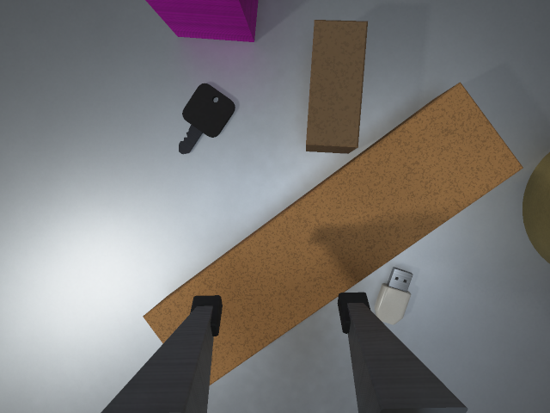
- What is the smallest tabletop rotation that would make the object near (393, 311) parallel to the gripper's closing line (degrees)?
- 72 degrees.
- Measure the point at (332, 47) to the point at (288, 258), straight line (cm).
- 11 centimetres.
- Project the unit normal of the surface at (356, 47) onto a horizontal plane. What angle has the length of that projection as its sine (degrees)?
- 0 degrees.
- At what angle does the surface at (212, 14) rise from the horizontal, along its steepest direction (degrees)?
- 90 degrees.
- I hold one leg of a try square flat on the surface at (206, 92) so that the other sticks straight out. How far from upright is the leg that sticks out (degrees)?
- 0 degrees.
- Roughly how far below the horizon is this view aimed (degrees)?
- 84 degrees.
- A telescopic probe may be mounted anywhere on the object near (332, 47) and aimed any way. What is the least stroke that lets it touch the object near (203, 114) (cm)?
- 5 centimetres.
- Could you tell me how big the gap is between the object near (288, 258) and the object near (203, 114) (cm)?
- 6 centimetres.
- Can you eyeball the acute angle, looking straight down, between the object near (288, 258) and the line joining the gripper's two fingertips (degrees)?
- 35 degrees.
